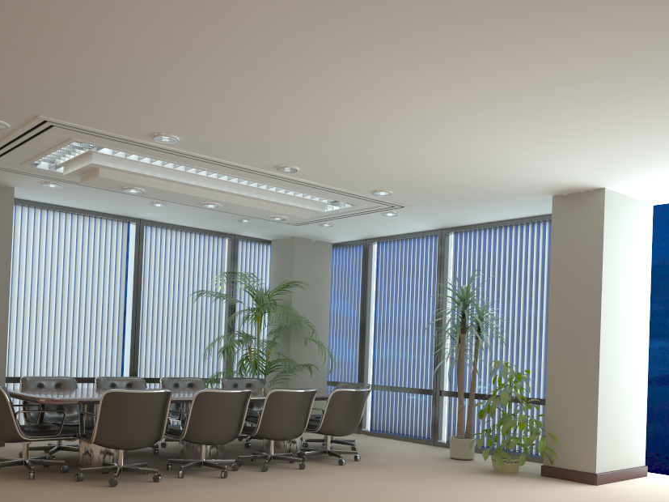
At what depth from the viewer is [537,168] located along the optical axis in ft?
22.6

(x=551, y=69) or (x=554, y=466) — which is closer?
(x=551, y=69)

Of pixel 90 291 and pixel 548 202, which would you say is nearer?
pixel 548 202

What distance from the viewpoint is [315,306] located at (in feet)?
37.5

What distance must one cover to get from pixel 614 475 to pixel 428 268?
4.06 m

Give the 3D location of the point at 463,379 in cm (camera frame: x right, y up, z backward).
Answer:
(156, -155, -857)

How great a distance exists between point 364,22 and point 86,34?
1.63m

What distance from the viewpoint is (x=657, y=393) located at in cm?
3042

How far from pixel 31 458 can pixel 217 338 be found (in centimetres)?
466

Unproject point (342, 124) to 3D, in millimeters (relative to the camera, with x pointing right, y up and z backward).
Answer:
(62, 985, -5787)

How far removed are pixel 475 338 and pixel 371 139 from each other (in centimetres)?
439

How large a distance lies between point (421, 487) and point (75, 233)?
5894 millimetres

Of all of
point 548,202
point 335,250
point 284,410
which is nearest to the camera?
point 284,410

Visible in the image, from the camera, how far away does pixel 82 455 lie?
6.83 metres

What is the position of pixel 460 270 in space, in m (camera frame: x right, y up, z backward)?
(1.76, -0.27, -10.01)

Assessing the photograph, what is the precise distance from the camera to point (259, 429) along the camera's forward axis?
23.4ft

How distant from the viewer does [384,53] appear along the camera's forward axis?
4448 mm

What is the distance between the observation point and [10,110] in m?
5.74

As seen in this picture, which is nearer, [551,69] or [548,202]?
[551,69]

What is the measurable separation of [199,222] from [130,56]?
5817 mm

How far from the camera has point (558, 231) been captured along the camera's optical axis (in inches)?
308

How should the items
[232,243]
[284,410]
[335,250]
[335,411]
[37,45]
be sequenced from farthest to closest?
[335,250]
[232,243]
[335,411]
[284,410]
[37,45]

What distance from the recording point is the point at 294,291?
11175mm
